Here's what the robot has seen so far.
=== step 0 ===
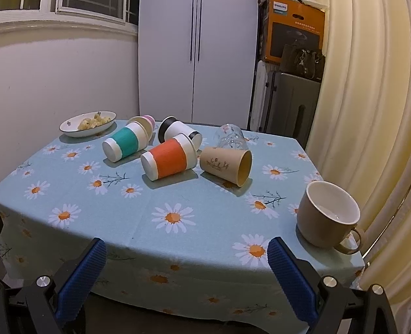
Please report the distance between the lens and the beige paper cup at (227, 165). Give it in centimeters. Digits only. 35.6
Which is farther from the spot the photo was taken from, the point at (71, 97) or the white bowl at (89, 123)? point at (71, 97)
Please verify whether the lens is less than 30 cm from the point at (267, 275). yes
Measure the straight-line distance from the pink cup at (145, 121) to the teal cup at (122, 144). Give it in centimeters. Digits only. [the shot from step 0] 10.6
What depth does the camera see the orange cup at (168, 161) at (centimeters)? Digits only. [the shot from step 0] 35.8
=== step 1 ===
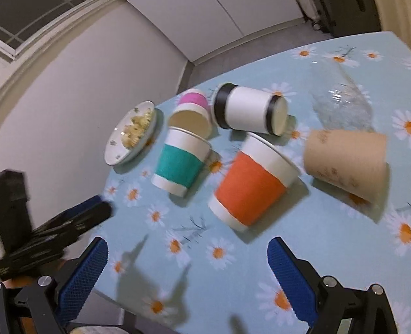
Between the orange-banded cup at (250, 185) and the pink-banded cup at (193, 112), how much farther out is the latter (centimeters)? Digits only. 12.0
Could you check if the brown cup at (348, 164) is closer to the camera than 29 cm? yes
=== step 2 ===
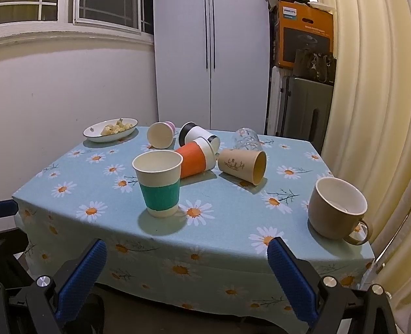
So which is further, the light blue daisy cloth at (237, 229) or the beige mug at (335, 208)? light blue daisy cloth
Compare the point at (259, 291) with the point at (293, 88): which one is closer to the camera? point at (259, 291)
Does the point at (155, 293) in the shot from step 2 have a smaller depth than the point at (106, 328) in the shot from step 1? yes
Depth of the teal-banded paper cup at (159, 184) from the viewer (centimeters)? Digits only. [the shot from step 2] 27.6
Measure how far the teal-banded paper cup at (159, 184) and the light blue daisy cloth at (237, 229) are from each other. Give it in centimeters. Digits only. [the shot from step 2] 13.6
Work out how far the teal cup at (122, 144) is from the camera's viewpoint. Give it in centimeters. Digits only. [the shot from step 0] 40.9
